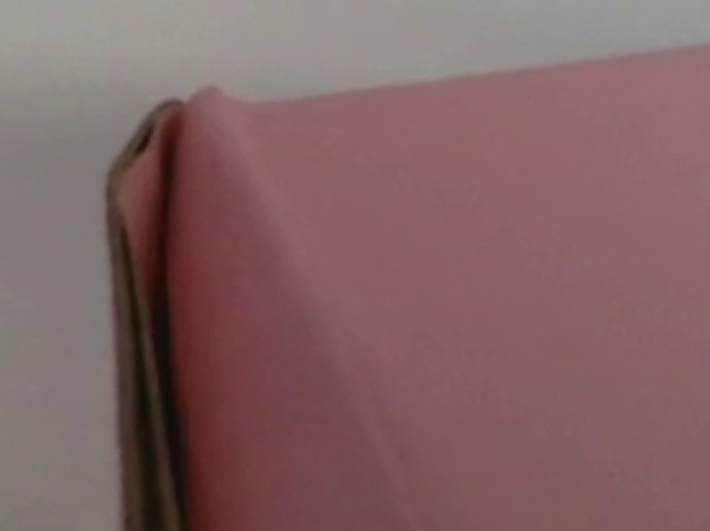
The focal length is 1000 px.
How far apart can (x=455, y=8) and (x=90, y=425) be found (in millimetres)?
178

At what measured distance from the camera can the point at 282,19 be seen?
0.269m

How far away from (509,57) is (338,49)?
2.34 inches

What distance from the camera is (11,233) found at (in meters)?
0.200

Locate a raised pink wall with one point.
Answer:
(619, 399)

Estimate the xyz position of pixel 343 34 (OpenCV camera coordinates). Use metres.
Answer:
(-0.004, -0.064, 0.277)

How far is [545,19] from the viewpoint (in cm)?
32.4

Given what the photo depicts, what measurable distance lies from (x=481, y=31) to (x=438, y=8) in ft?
0.049

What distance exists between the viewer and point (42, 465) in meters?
0.181

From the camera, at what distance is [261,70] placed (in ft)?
0.840

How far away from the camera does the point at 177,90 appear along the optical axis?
9.46 inches

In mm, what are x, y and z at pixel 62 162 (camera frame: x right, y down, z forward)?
(-64, -23, 215)

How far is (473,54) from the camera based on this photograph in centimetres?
29.9

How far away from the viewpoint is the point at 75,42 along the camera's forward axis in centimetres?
23.3
